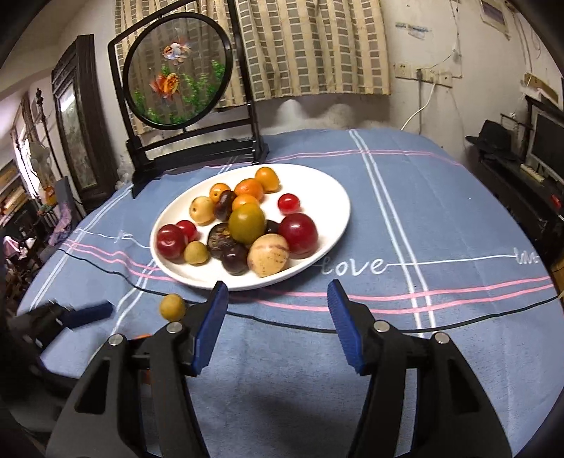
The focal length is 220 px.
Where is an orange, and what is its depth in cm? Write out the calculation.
Position in the image: (251, 186)
Opposite edges: (237, 184), (263, 192)
Size in the image = √((263 - 237)² + (192 - 184)²) = 27 px
True size ≈ 3.9 cm
Depth = focal length × true size / size in the image = 220 × 3.9 / 27 = 31.8 cm
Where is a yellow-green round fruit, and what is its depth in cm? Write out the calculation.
Position in the image: (247, 221)
Opposite edges: (231, 236), (262, 211)
Size in the image = √((262 - 231)² + (236 - 211)²) = 40 px
True size ≈ 4.0 cm
Depth = focal length × true size / size in the image = 220 × 4.0 / 40 = 22.0 cm
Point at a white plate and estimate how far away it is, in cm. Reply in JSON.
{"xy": [324, 199], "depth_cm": 27.9}
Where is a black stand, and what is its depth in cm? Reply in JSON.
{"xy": [251, 148], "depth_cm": 45.1}
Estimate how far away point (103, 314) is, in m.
0.140
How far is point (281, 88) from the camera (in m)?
0.874
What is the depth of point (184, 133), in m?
0.437
